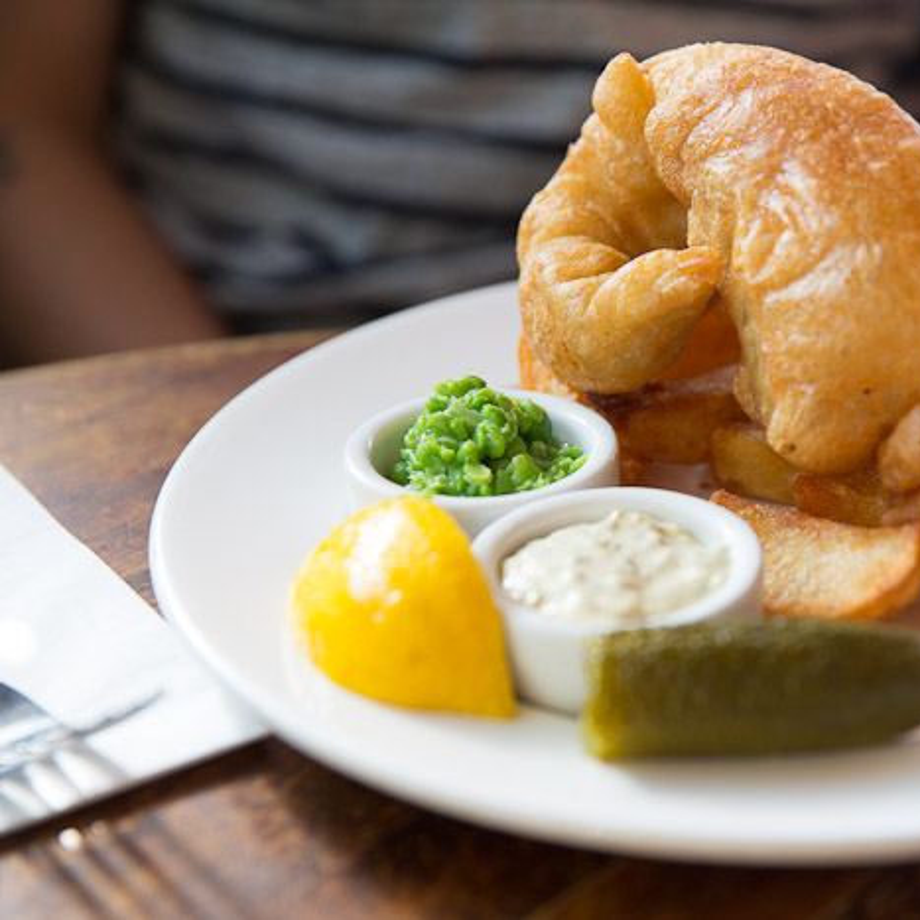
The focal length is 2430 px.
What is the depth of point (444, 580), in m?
0.55
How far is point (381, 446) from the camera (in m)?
0.66
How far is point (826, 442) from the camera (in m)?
0.59
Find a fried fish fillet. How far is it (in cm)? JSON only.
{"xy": [814, 292], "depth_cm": 58.9}
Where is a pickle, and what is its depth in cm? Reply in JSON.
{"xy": [759, 686], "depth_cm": 52.2}
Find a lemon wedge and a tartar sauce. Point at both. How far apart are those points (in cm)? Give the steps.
Lemon wedge: at (404, 611), depth ≈ 54.1 cm
Tartar sauce: at (613, 570), depth ≈ 56.4 cm
Difference across the image ≈ 4.6 cm
Depth difference = 56.4 - 54.1 = 2.3 cm
Total distance = √(difference across the image² + depth difference²) = √(4.6² + 2.3²) = 5.1 cm
